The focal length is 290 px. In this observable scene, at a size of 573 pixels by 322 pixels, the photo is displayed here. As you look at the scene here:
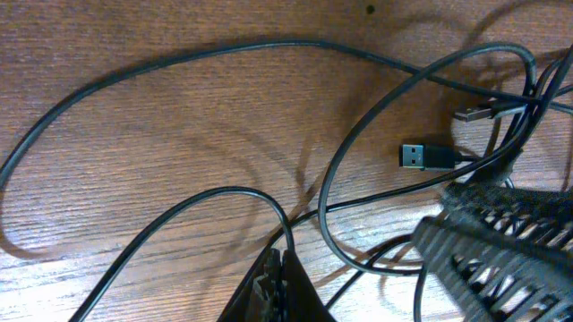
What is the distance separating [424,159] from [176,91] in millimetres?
131

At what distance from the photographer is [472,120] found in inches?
6.26

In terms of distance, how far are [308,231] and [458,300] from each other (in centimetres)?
7.7

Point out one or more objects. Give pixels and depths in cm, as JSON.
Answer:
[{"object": "black USB plug", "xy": [421, 154], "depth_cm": 15.8}, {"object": "silver plug", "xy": [474, 113], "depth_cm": 15.8}]

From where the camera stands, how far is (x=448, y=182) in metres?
0.174

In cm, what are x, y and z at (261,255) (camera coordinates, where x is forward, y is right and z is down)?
(15.8, -1.4, 5.1)

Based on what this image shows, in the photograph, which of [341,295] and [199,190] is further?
[341,295]

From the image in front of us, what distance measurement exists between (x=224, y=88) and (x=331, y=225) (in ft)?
0.306

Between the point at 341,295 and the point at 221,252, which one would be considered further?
the point at 341,295

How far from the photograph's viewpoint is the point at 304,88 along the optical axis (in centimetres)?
14.0

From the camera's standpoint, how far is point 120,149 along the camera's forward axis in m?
0.130

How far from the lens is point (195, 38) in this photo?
124 mm

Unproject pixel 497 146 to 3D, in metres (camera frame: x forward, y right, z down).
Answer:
(0.173, 0.126, -0.009)

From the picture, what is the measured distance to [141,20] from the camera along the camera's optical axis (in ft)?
0.388

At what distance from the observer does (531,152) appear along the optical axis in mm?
180

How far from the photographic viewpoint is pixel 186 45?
124 mm

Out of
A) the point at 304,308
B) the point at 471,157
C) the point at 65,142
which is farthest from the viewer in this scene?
the point at 471,157

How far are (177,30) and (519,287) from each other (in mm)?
157
